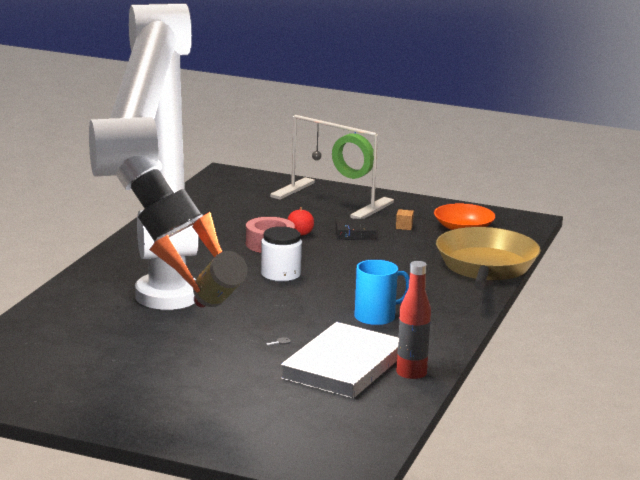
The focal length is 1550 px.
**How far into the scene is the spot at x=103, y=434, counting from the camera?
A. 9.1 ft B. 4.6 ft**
A.

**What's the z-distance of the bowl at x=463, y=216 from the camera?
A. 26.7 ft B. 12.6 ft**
B.

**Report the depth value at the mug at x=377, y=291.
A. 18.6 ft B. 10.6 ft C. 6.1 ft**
B.

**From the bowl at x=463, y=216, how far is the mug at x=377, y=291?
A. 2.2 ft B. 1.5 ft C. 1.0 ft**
A.

